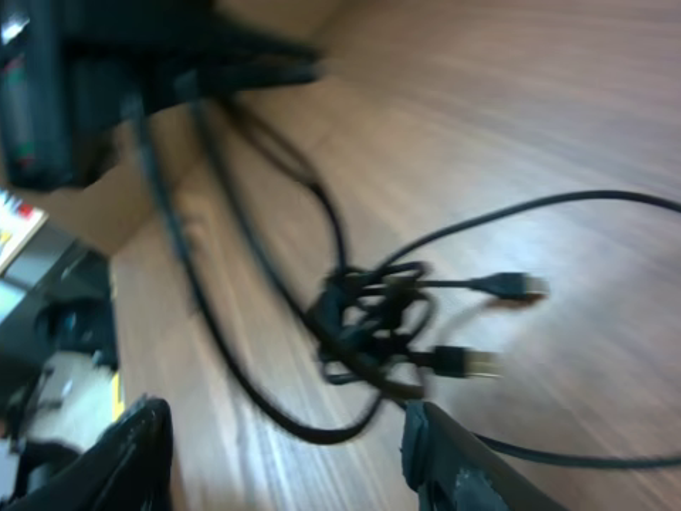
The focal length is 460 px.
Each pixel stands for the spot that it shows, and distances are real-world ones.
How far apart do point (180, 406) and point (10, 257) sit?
1655 millimetres

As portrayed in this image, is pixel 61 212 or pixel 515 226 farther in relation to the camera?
pixel 61 212

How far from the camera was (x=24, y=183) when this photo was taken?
143 mm

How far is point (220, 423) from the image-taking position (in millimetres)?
471

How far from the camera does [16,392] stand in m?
2.377

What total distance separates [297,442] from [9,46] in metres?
0.367

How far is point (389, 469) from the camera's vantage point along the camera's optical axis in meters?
0.350

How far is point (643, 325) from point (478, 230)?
0.140 metres

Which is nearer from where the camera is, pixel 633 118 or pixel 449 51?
pixel 633 118

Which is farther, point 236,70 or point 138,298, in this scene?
point 138,298

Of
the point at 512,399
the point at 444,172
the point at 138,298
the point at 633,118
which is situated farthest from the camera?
the point at 138,298

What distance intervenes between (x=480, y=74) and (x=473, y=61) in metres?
0.026

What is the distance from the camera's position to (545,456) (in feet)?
0.984

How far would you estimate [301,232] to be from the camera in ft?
1.787

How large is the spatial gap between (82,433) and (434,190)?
2.161 meters

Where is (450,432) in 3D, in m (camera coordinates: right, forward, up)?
(0.018, 0.079, -0.030)

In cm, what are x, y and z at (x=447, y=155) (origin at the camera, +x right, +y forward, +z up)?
(10.6, 47.1, 10.0)

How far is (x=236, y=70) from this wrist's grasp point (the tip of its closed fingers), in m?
0.107

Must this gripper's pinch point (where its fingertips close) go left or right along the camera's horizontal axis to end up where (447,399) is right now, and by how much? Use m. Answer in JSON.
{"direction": "right", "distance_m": 0.089}

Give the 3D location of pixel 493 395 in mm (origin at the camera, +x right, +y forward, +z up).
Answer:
(106, 335, -98)

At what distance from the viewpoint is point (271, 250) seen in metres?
0.561

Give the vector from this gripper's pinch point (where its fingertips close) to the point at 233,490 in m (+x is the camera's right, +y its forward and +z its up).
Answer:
(-0.090, 0.325, -0.185)

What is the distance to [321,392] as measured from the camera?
1.372ft

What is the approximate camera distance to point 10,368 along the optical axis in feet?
7.580

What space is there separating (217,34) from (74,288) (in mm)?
2503

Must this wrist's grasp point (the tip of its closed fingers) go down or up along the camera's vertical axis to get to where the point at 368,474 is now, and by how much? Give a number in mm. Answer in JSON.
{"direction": "down", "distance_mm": 134}

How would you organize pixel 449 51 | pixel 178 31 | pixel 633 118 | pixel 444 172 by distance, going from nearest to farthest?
pixel 178 31 < pixel 633 118 < pixel 444 172 < pixel 449 51
